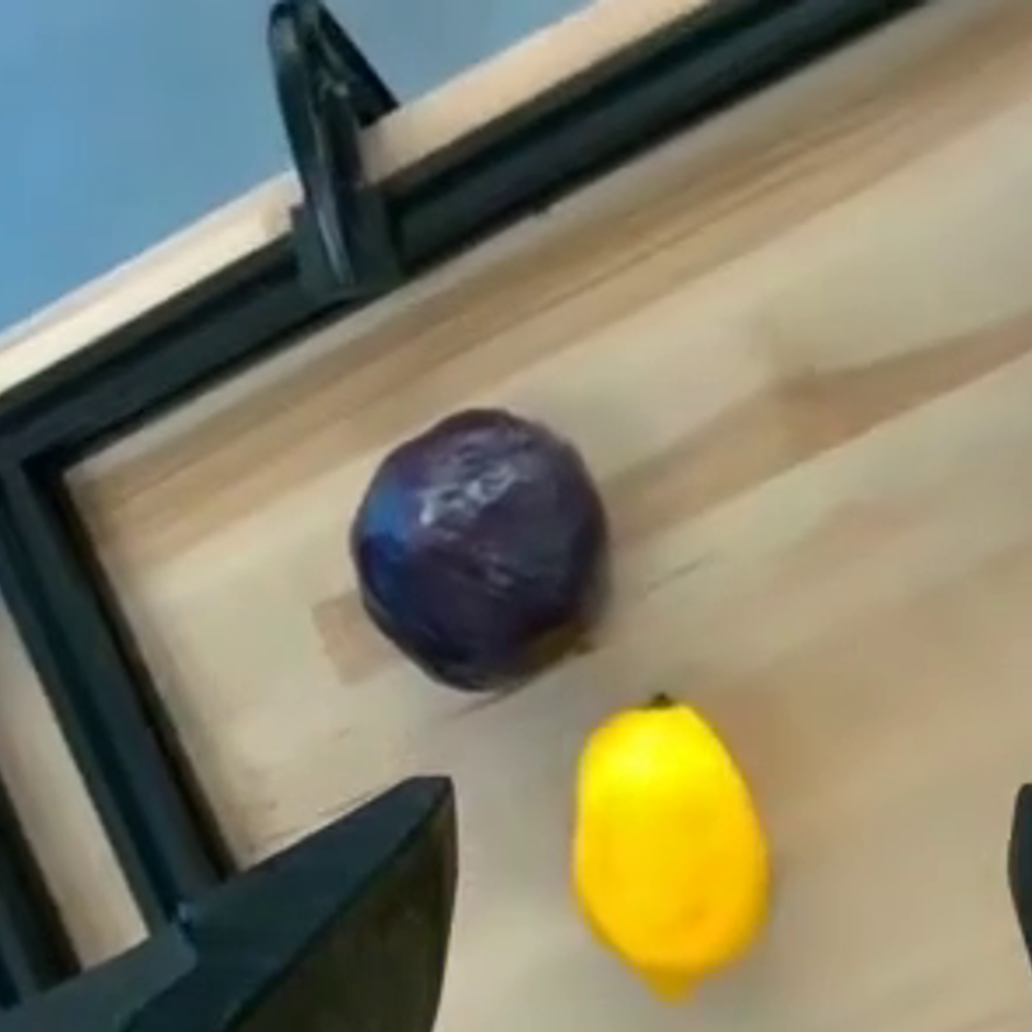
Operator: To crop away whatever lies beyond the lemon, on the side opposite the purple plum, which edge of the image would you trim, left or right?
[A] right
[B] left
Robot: A
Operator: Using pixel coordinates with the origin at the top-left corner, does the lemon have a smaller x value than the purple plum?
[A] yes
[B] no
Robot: B
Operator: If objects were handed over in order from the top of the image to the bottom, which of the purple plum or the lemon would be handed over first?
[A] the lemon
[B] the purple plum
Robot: B
